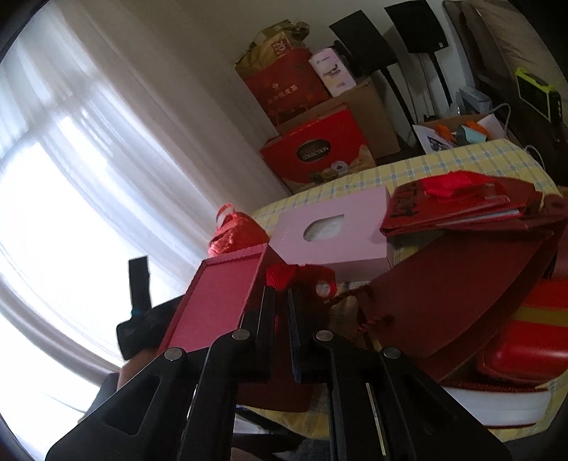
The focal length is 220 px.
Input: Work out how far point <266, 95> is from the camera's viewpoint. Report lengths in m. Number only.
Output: 0.625
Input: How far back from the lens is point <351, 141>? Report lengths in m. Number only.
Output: 0.572
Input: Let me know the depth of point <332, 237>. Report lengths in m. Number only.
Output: 0.249
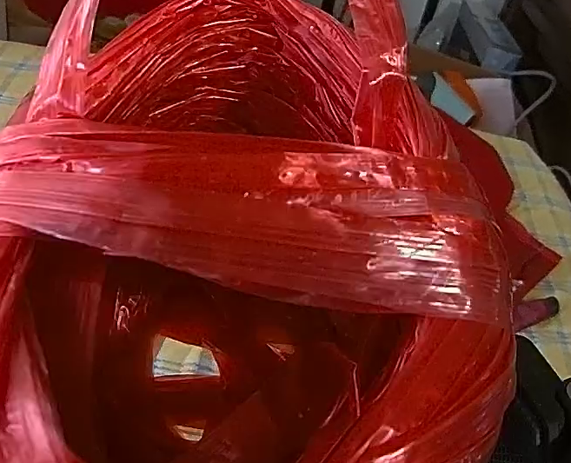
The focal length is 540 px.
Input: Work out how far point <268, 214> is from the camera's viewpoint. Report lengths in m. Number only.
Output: 0.065
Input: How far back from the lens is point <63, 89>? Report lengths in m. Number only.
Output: 0.078
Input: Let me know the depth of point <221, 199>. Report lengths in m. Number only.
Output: 0.065
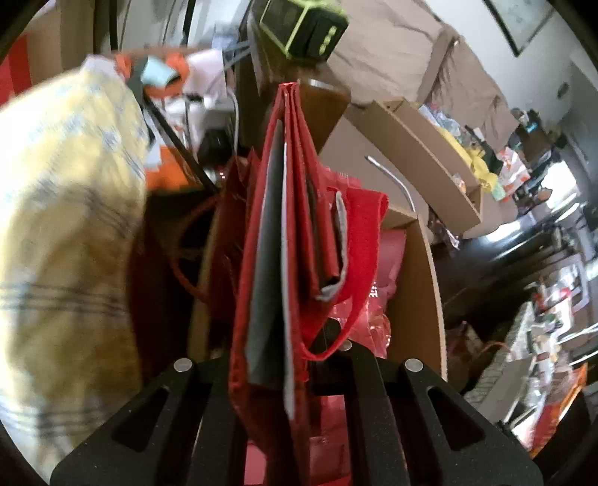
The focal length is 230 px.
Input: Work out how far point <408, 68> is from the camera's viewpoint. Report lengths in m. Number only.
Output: 0.517
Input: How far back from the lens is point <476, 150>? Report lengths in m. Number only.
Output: 0.599
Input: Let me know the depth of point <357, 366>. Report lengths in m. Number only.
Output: 0.068
